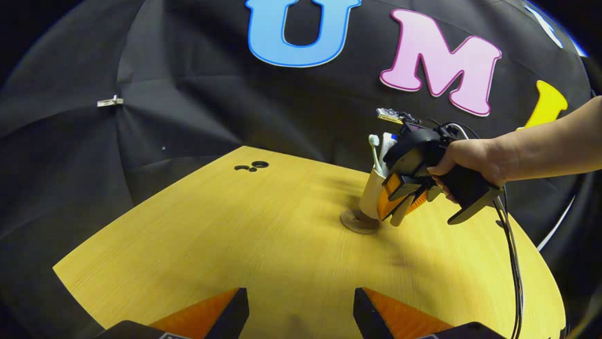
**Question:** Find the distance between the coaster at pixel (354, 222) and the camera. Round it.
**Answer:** Approx. 45 cm

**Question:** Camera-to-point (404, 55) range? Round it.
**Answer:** Approx. 47 cm

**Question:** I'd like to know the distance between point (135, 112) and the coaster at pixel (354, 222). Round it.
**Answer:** Approx. 75 cm

